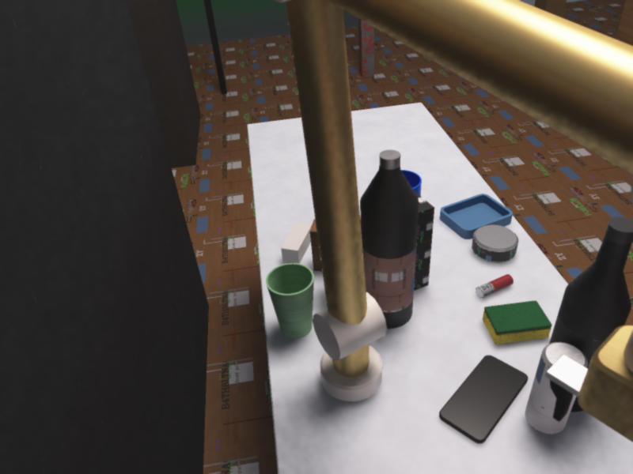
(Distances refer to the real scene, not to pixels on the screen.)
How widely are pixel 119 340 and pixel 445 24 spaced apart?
806mm

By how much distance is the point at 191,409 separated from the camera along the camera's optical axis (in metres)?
1.448

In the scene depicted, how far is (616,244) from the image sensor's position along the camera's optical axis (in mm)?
586

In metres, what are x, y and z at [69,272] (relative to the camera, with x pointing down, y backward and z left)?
(0.051, -0.753, 0.361)

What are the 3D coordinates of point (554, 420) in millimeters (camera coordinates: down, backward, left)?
(244, -686, -316)

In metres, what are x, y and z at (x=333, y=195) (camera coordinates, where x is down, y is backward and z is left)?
(-0.048, -0.595, -0.020)

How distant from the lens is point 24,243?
632 millimetres

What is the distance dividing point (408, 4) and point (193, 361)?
4.575ft

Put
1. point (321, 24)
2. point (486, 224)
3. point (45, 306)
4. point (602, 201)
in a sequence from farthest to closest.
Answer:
point (602, 201) → point (486, 224) → point (45, 306) → point (321, 24)

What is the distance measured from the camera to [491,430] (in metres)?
0.713

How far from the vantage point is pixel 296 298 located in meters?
0.811

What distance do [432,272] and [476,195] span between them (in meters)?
0.263

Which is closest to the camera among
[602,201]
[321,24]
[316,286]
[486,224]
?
[321,24]

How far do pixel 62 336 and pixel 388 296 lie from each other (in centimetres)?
48.4

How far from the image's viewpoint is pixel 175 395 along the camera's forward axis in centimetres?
128.1

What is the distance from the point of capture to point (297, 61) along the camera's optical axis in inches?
20.70

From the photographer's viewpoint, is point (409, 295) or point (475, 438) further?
point (409, 295)

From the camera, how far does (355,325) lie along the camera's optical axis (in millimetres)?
704

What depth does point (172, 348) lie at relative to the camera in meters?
1.318

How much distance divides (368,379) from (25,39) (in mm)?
685

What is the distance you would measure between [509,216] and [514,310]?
0.291 m

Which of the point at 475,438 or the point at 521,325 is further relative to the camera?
the point at 521,325
